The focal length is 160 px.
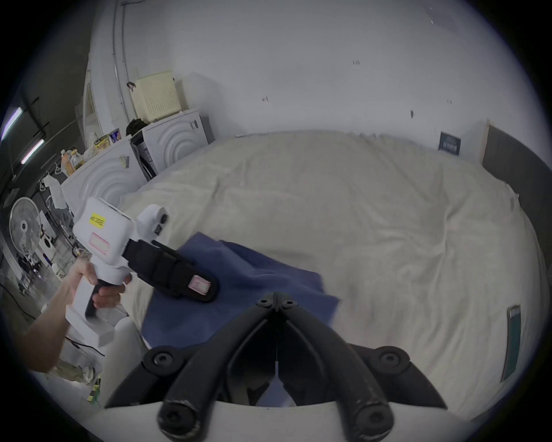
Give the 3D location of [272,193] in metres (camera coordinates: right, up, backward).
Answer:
(-0.009, 0.069, -0.398)

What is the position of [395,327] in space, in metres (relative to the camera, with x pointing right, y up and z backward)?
(0.153, -0.137, -0.143)

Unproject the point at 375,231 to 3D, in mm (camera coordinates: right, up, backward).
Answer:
(181, -18, -261)

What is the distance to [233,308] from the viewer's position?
0.172 metres

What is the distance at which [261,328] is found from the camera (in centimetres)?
6.7

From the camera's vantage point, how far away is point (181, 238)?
326mm

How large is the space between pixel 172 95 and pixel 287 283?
5.714ft

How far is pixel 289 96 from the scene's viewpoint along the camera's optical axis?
0.884 metres

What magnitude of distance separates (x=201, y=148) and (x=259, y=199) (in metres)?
0.943

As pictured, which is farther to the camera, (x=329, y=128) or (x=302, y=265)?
(x=329, y=128)

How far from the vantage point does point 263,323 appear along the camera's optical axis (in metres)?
0.069

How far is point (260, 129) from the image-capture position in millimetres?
1149

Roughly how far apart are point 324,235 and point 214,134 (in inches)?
60.84

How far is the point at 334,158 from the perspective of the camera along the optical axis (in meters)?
0.511

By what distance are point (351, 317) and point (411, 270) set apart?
12.7cm

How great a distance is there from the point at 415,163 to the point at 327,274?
56.2 centimetres

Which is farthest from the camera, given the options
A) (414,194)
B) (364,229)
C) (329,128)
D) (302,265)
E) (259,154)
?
(329,128)

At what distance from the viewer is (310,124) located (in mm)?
963

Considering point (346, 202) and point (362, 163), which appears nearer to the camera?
point (346, 202)

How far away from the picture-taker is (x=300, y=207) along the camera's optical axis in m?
0.343

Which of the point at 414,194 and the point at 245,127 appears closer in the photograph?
the point at 414,194

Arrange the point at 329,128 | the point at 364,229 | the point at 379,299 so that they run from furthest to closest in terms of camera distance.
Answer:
the point at 329,128 > the point at 364,229 > the point at 379,299

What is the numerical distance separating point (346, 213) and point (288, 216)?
11.7 centimetres
